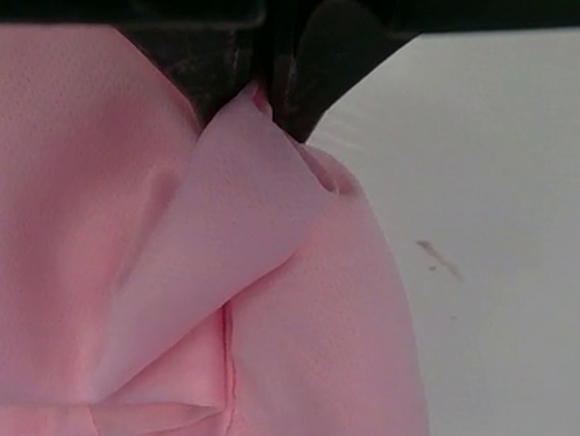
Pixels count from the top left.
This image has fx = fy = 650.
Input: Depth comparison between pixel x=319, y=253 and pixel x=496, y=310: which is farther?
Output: pixel x=496, y=310
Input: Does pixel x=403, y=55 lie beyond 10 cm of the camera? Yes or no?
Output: Yes
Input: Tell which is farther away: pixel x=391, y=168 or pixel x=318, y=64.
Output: pixel x=391, y=168
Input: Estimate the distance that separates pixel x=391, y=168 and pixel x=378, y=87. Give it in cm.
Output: 2.7
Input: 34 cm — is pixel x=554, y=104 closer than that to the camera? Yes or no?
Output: Yes
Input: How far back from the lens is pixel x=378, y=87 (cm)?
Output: 22.0
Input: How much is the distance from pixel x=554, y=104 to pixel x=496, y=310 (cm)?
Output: 7.4
